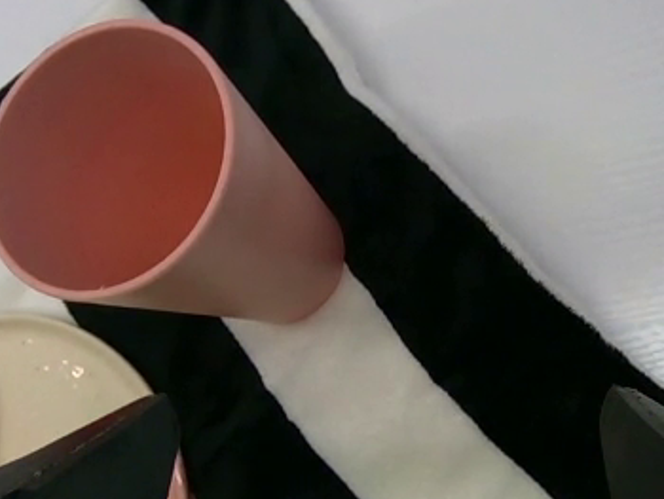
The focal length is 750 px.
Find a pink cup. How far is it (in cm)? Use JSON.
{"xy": [137, 188], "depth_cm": 27.9}
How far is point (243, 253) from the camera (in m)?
0.239
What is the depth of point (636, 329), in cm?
29.5
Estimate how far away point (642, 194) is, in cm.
30.5
